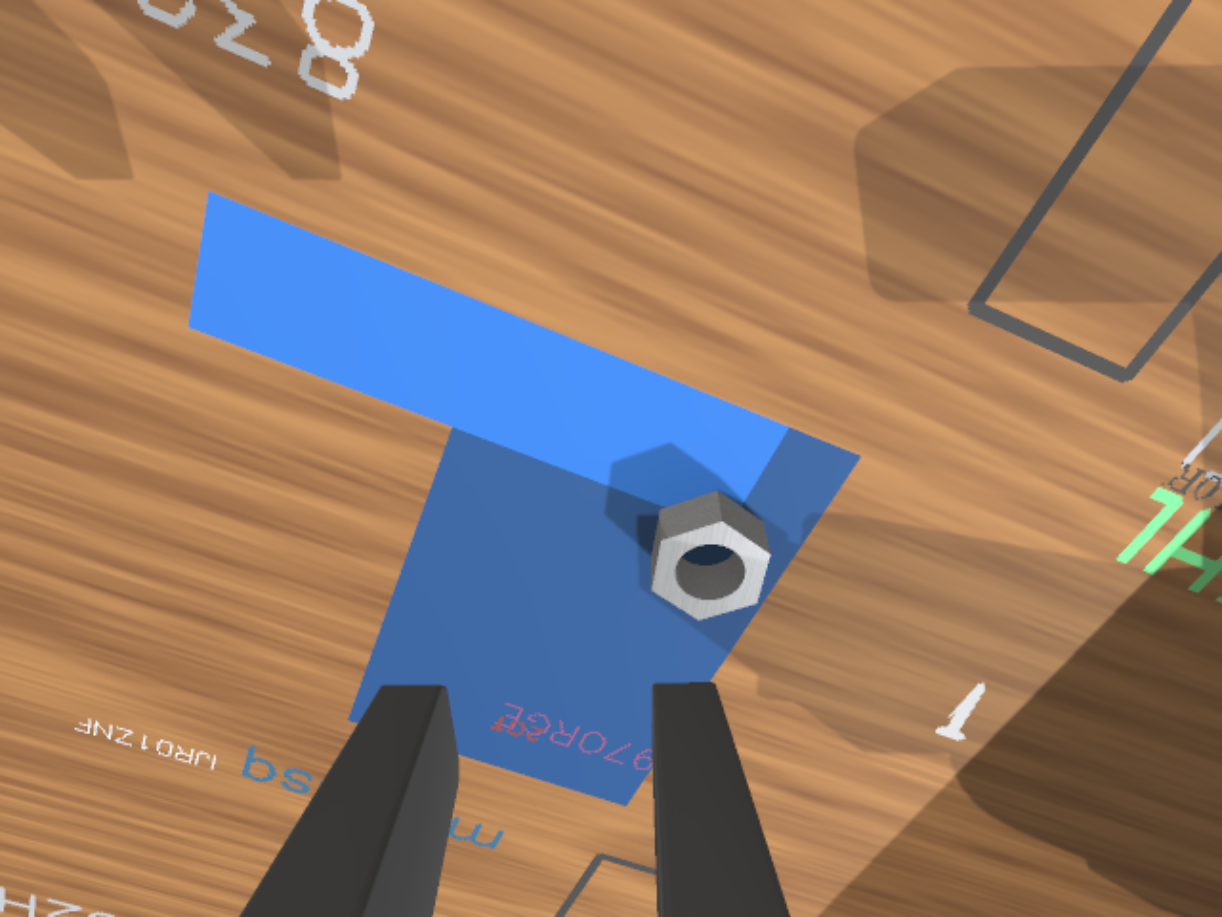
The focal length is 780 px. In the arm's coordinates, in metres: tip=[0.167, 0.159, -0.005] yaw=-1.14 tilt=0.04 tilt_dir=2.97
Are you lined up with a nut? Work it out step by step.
Nut: at (715, 579)
Spot straight below the gripper: (586, 475)
Gap right in the image ≈ 0.024 m
Gap up in the image ≈ -0.020 m
Image right, in the arm's axes = (cos(yaw), sin(yaw)) = (cos(-1.14), sin(-1.14)) = (0.418, -0.909)
Image up, in the arm's axes = (-sin(yaw), cos(yaw)) = (0.909, 0.418)
Move = gap right × image right + gap up × image up = 0.024 × (0.418, -0.909) + (-0.020) × (0.909, 0.418) = (-0.008, -0.030) m
Goal = tip + move = (0.167, 0.159) + (-0.008, -0.030) = (0.159, 0.129) m
Distance to move = √((-0.008)² + (-0.030)²) = 0.031 m
Lined up (within 0.02 m)? 0.031 ≥ 0.02, so no
